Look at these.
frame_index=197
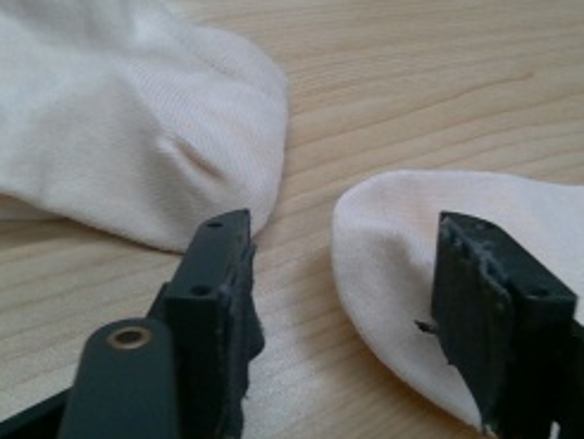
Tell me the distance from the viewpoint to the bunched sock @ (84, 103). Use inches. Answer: 5.0 inches
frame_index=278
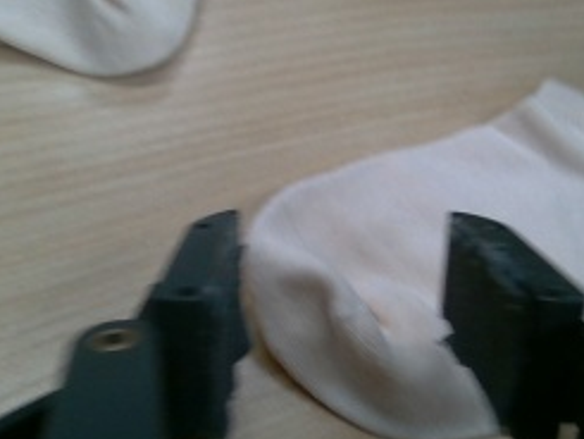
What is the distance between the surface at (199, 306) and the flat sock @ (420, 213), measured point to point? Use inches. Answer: 3.6 inches
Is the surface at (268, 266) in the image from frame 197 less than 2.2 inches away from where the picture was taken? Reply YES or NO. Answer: NO
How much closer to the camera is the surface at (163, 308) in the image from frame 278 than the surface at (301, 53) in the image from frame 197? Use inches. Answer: 4.7 inches
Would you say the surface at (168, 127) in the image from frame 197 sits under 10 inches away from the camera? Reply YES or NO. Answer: YES
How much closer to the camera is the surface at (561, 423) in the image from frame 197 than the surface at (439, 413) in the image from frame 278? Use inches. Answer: 1.8 inches
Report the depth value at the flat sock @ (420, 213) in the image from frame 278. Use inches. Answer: 5.7 inches
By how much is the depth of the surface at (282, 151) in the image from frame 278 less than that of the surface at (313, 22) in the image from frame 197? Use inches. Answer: 2.0 inches
